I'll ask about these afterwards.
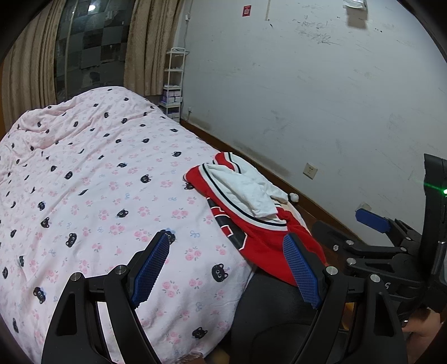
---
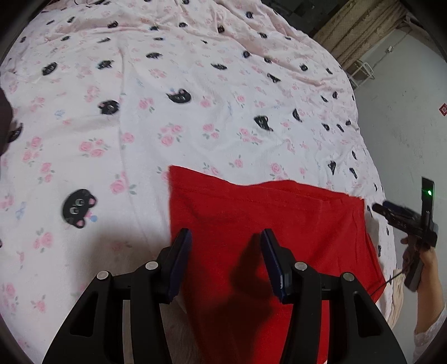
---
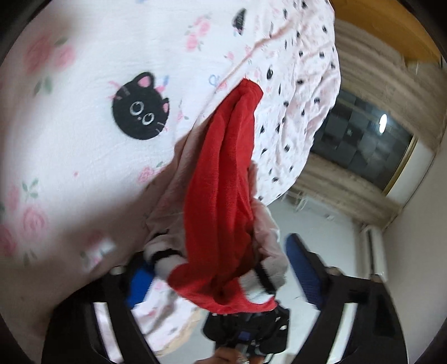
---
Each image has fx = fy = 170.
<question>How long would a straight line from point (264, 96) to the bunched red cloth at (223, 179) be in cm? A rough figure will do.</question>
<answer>23 centimetres</answer>
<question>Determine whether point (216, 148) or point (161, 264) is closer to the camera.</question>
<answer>point (161, 264)</answer>
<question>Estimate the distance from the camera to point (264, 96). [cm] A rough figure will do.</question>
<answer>26 centimetres</answer>
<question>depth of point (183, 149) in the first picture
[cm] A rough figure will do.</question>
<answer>54 centimetres</answer>
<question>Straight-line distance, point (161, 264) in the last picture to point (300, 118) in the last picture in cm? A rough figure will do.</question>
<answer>70 centimetres</answer>
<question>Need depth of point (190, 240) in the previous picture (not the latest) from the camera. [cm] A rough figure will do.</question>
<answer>11 centimetres</answer>
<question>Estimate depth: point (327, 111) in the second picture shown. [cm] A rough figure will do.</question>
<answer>42 centimetres</answer>
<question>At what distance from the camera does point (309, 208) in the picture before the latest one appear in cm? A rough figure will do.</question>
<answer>17 centimetres</answer>
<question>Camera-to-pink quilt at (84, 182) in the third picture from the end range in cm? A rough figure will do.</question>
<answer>36 centimetres</answer>
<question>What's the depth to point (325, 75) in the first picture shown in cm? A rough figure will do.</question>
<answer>72 centimetres</answer>
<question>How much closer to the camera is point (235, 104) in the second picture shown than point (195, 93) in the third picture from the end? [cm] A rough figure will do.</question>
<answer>145 centimetres</answer>
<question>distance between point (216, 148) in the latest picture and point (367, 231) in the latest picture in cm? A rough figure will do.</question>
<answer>279 centimetres</answer>
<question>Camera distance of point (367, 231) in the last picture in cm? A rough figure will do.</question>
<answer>181 centimetres</answer>
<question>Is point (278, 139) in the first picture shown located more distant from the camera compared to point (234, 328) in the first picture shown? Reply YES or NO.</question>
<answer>YES</answer>
